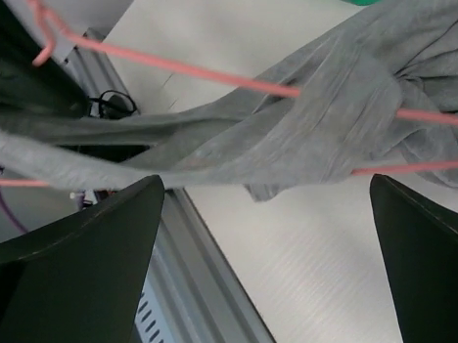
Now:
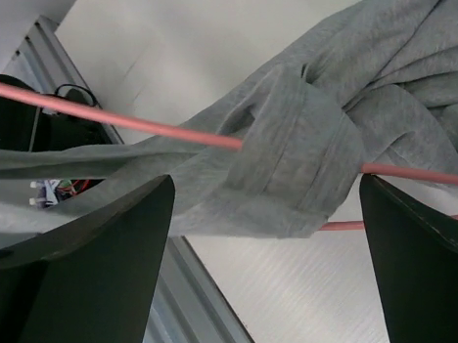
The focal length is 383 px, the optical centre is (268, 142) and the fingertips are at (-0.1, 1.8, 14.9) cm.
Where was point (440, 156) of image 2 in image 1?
[446, 154]
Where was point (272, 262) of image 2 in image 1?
[288, 260]
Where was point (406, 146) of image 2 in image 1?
[417, 141]
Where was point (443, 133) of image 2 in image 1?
[451, 134]
